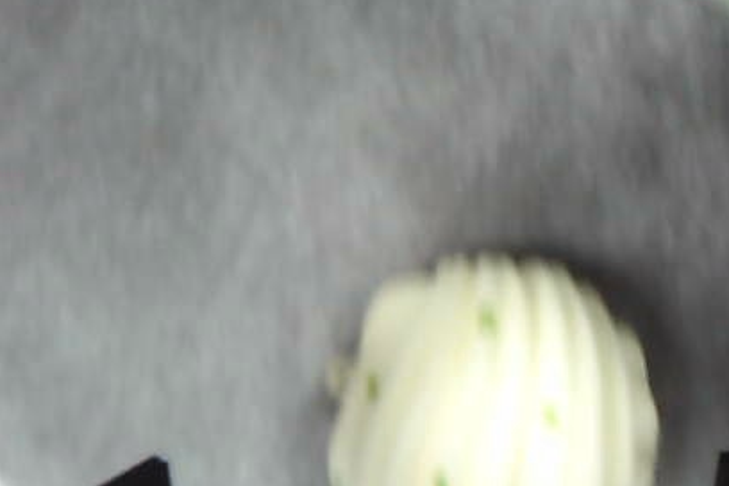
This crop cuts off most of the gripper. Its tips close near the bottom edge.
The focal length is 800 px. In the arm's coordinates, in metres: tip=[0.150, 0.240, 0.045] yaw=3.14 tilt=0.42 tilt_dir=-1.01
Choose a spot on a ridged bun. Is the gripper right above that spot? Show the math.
Ridged bun: at (494, 438)
Going straight down, the gripper lands at: (446, 482)
Gap right in the picture ~ 0.009 m
Gap up in the picture ~ 0.009 m
Picture right, in the arm's axes = (cos(yaw), sin(yaw)) = (cos(3.14), sin(3.14)) = (-1.000, 0.002)
Picture up, in the arm's axes = (-sin(yaw), cos(yaw)) = (-0.002, -1.000)
Move = gap right * picture right + gap up * picture up = 0.009 * (-1.000, 0.002) + 0.009 * (-0.002, -1.000) = (-0.009, -0.009) m
New position = tip + move = (0.150, 0.240) + (-0.009, -0.009) = (0.141, 0.231) m
Distance to move = sqrt((-0.009)**2 + (-0.009)**2) = 0.013 m
Lined up (within 0.02 m)? 0.013 < 0.02, so yes
